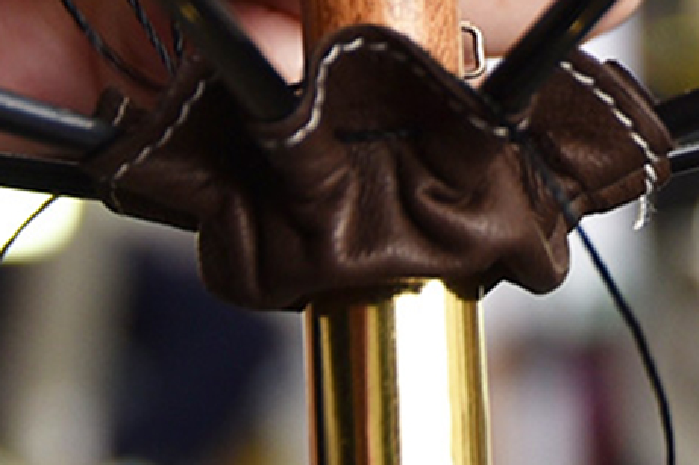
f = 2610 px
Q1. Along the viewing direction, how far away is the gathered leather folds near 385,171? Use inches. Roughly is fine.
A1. 9

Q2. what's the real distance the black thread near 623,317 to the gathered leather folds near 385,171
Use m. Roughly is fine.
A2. 0.04

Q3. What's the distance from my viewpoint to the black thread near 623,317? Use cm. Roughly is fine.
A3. 24

